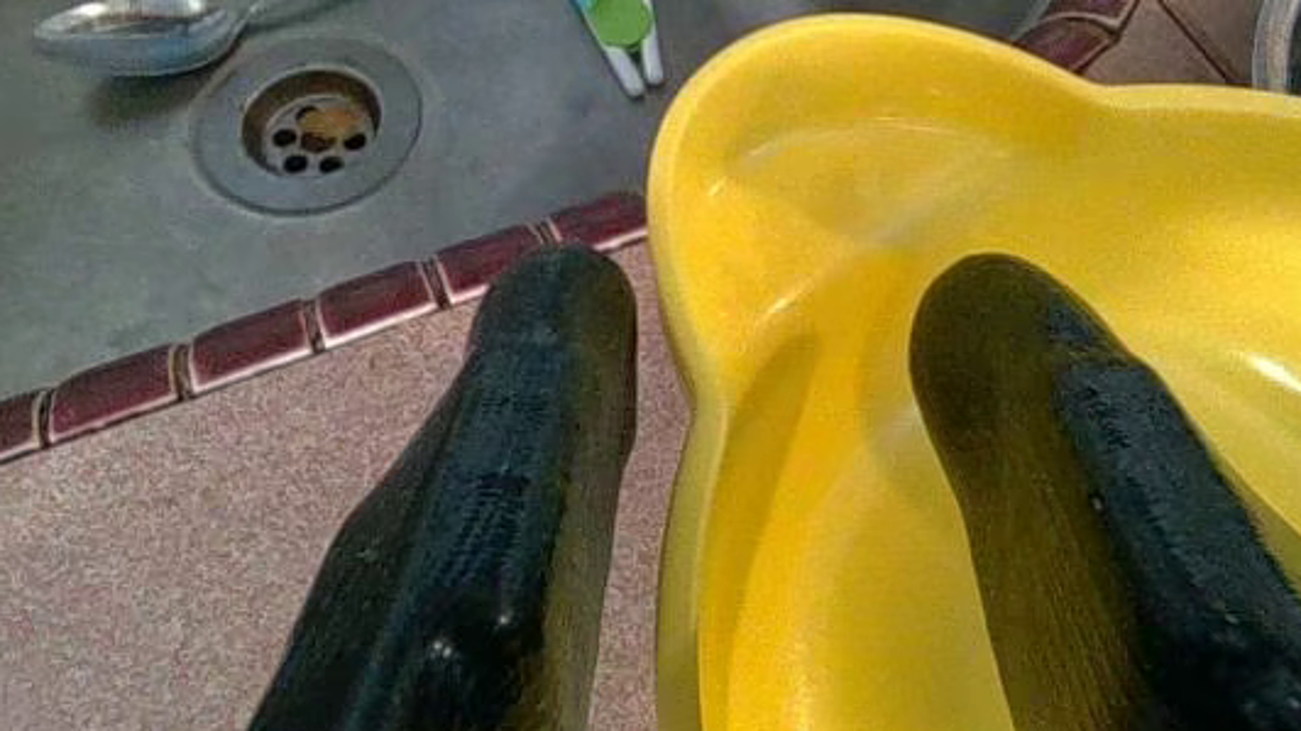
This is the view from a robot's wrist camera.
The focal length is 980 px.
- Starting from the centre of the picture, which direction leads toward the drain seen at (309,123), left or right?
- left
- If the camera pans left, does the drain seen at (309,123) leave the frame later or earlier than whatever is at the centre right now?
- later
